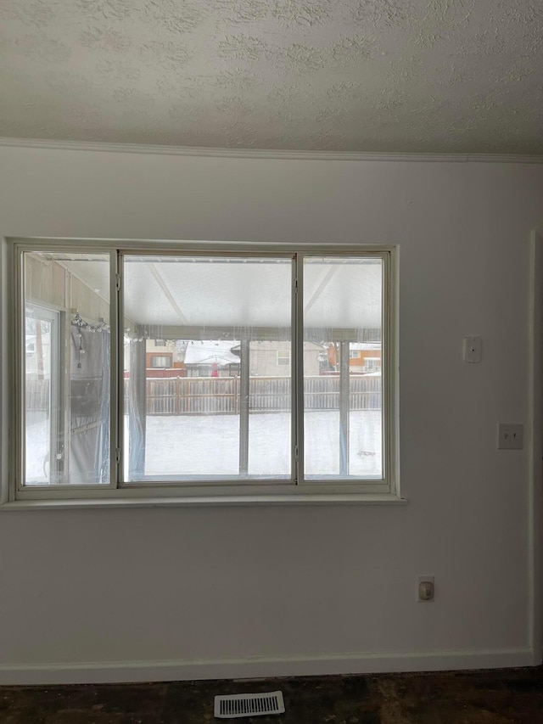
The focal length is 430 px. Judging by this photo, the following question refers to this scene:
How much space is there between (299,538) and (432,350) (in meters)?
1.16

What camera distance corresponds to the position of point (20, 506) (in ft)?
6.81

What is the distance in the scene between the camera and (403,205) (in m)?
2.20

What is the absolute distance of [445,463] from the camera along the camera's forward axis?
7.25 feet

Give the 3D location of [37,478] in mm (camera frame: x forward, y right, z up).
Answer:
(2182, -1177, -585)

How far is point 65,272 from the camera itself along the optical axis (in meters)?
2.21

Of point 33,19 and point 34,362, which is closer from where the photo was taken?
point 33,19

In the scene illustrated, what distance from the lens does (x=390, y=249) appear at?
2.25 meters

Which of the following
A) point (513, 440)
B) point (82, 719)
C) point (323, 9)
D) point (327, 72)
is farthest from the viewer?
point (513, 440)

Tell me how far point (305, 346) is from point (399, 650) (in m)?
1.60

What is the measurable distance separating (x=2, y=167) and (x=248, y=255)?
1.23 meters

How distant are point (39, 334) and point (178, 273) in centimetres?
76

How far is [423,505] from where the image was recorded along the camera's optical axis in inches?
86.6

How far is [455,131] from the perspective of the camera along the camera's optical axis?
1952mm

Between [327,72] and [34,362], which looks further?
[34,362]

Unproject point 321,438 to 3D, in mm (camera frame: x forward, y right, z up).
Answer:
(2277, 261, -401)

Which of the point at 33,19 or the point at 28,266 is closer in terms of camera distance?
the point at 33,19

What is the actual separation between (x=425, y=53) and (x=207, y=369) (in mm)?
1588

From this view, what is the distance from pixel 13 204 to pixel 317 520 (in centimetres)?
214

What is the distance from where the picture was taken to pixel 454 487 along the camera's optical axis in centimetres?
221

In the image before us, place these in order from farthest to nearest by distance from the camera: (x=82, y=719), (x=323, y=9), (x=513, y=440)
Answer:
(x=513, y=440)
(x=82, y=719)
(x=323, y=9)

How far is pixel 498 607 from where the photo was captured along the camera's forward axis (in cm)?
221

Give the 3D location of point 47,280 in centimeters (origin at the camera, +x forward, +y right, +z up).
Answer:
(220, -114, 41)
